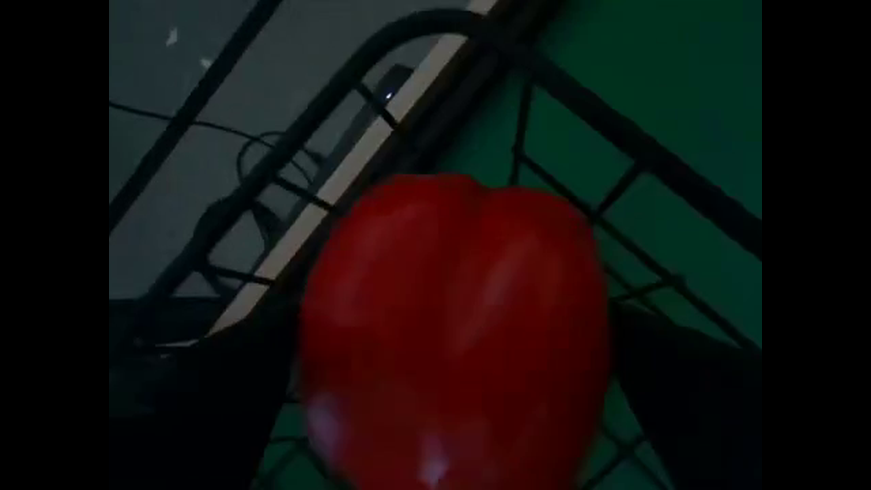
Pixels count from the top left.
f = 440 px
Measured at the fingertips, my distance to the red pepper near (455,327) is 0.9 inches.
